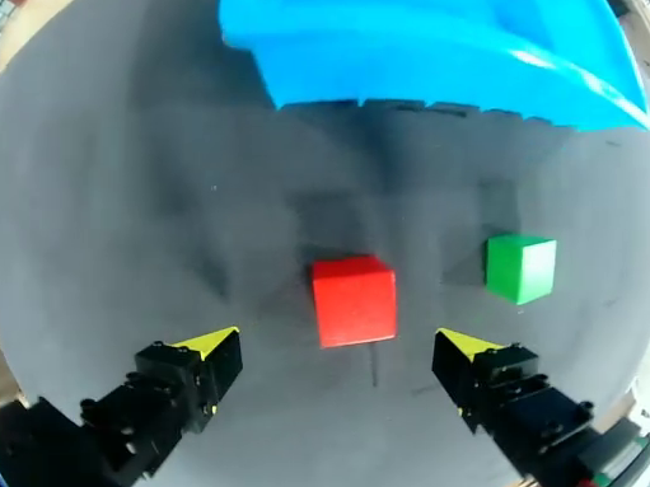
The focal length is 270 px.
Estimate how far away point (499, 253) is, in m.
0.121
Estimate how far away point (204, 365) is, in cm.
7.1
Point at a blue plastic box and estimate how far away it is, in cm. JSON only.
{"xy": [331, 5], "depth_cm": 4.1}
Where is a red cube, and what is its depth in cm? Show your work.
Location: (354, 289)
Opposite edges: (316, 305), (394, 295)
Size in pixels = sqrt((394 - 316)^2 + (305 - 295)^2) = 79 px
Actual size ≈ 2.9 cm
Depth = focal length * actual size / size in pixels = 270 * 2.9 / 79 = 9.9 cm
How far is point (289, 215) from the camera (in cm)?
11.7
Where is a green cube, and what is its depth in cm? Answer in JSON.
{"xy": [520, 263], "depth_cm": 10.4}
